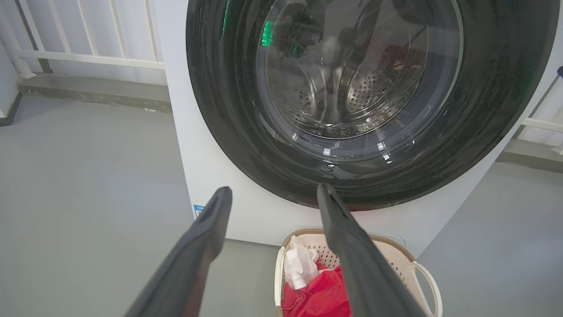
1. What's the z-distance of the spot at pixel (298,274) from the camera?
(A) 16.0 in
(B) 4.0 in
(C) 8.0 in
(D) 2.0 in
A
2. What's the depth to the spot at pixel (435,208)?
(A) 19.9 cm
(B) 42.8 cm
B
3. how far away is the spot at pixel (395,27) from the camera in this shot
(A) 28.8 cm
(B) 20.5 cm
A
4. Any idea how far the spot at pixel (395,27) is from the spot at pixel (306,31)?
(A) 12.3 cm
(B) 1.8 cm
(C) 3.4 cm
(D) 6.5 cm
A
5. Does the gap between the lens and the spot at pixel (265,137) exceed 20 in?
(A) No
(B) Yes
A
